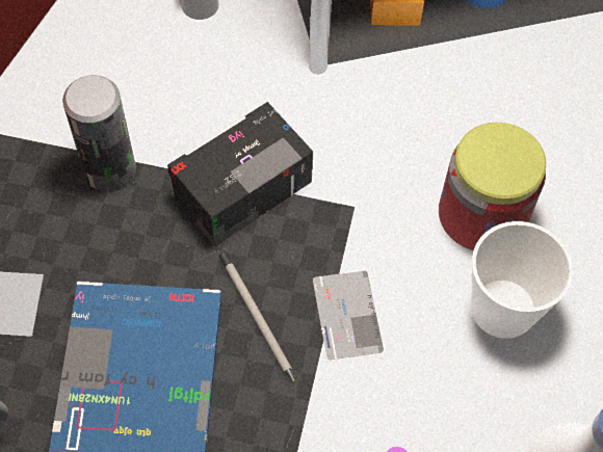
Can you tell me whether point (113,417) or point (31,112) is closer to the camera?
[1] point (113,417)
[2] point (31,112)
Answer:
1
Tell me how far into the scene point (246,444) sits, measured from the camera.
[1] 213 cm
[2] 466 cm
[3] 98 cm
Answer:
3
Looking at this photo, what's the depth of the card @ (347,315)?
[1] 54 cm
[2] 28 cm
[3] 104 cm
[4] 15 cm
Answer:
3
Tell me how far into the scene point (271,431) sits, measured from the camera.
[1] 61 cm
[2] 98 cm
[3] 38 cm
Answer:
2
